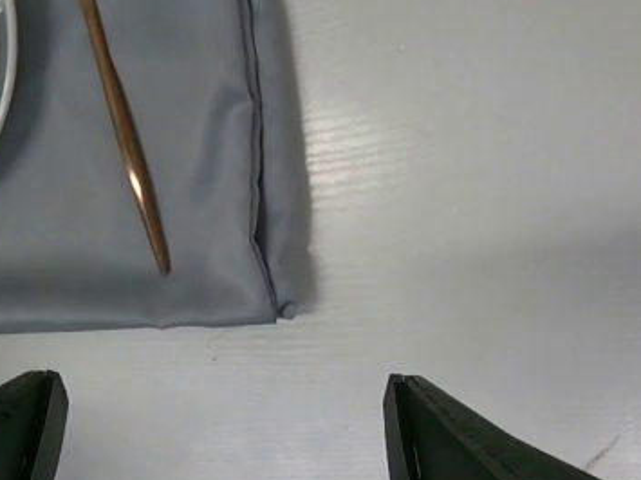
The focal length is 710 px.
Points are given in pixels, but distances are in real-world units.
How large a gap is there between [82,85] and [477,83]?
195 millimetres

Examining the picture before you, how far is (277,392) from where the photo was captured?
0.360 meters

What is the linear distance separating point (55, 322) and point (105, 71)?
13.6 centimetres

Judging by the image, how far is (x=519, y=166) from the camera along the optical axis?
0.319m

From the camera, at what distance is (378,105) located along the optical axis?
331 mm

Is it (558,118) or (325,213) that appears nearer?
(558,118)

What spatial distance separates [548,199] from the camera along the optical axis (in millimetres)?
318

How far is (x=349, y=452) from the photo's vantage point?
35.4cm

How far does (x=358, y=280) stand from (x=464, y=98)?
95 millimetres

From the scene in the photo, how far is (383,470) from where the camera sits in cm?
35.1

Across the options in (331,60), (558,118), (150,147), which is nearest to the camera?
(558,118)

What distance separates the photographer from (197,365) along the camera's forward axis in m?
0.369

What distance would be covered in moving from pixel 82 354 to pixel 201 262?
0.329 ft

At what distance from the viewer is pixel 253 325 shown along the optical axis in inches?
13.35

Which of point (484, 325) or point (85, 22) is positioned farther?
point (85, 22)

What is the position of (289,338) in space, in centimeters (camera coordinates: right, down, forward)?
(-1.6, 5.0, 35.5)

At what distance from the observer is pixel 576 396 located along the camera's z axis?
1.063 feet

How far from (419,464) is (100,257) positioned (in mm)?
276

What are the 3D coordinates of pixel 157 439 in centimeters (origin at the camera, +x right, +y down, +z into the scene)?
(-9.0, 11.1, 38.1)

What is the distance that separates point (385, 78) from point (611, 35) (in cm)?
9.2

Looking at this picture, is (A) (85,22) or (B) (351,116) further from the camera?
(A) (85,22)

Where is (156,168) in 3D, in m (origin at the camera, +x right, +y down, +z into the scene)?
(-0.083, -0.036, 0.356)

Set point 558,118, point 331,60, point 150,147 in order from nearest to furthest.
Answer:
point 558,118 → point 331,60 → point 150,147
